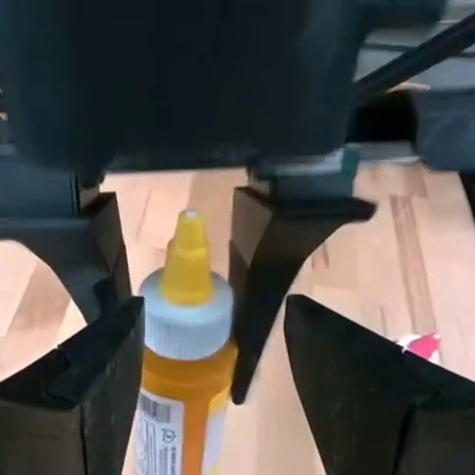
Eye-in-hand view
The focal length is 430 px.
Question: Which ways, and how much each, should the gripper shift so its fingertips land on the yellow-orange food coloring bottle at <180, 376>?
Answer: 0.4 inches left / 0.9 inches down / 0.3 inches forward

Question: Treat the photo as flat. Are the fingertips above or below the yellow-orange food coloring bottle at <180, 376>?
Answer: above

